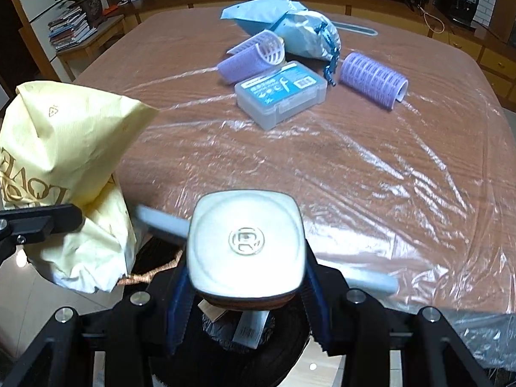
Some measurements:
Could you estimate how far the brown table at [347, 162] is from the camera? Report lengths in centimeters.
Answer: 21.4 centimeters
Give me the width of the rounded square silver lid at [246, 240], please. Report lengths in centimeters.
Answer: 4.5 centimeters
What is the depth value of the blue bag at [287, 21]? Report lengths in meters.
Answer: 0.245 meters
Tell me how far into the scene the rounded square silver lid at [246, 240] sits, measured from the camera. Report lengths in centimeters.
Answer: 9.7 centimeters
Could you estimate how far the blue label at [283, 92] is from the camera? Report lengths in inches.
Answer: 9.0 inches
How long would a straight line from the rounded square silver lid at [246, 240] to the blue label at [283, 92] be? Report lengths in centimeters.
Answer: 17.2 centimeters
